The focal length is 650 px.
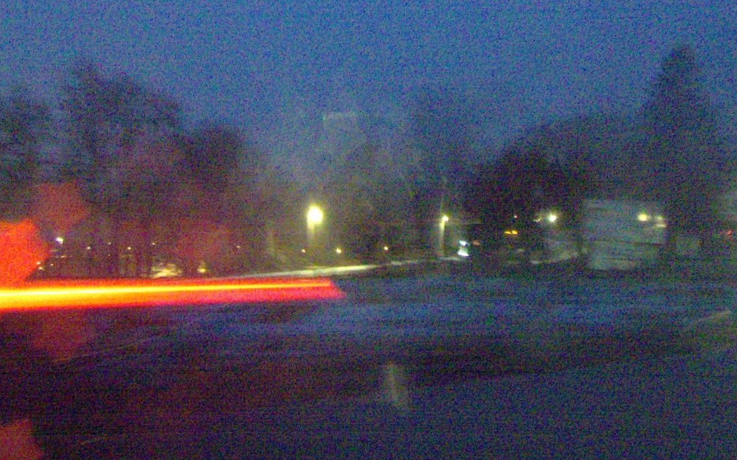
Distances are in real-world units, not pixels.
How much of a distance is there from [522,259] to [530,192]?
586 cm

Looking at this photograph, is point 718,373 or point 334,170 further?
point 334,170

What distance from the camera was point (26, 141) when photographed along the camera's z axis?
52.9 metres

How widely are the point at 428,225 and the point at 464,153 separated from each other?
6.45 meters

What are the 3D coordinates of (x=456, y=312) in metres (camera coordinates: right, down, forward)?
(1.53, 1.40, 11.68)

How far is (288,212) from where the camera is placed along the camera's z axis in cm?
7308

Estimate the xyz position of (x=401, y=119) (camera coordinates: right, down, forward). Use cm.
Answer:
(212, -696, 4330)

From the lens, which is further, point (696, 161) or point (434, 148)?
point (696, 161)

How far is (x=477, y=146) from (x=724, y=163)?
32696mm

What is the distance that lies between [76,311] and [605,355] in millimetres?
7370

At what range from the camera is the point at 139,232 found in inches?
106

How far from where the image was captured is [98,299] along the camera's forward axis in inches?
104

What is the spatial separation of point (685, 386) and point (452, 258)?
40.3 metres

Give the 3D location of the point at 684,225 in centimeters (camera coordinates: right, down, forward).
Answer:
(3401, -48, 7436)

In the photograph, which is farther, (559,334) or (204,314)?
(559,334)

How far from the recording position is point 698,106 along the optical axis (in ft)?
217

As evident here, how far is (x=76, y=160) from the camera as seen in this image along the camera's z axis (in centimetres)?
5609

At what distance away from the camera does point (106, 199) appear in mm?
51758

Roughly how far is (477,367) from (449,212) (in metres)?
38.0

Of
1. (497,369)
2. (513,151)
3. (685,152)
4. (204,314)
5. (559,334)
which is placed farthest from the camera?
(685,152)

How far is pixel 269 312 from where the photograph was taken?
127 inches

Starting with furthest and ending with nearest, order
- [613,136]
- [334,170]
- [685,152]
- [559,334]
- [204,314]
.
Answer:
[685,152]
[613,136]
[334,170]
[559,334]
[204,314]

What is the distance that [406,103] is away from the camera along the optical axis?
147ft
